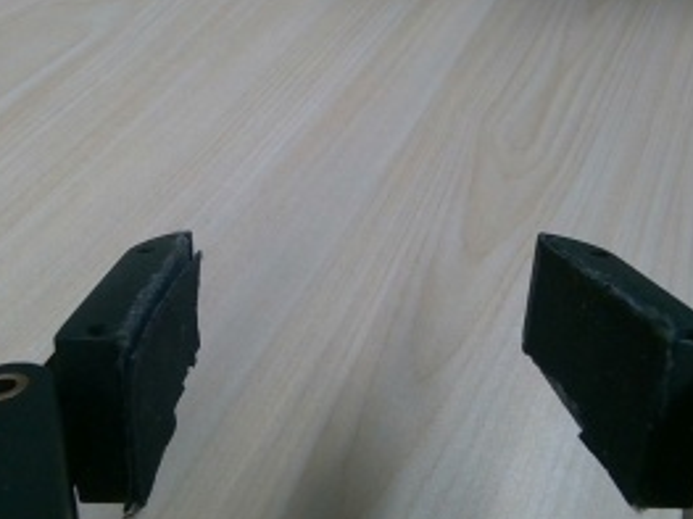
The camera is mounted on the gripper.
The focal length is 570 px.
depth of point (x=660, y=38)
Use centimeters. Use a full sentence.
From the viewpoint of this photo, point (x=660, y=38) is 24.9 centimeters away.
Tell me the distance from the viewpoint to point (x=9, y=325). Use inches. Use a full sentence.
From the viewpoint of this photo, point (x=9, y=325) is 5.6 inches away.
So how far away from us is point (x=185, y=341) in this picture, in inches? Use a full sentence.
The distance from the camera to point (x=185, y=341) is 3.6 inches.
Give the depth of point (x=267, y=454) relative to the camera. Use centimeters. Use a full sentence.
Relative to the camera, point (x=267, y=454) sits at a depth of 13.6 centimeters.
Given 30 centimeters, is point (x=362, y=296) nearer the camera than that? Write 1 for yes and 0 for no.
1
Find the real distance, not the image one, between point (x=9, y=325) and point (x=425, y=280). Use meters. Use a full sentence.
distance from point (x=9, y=325) to point (x=425, y=280) is roughly 0.113 meters
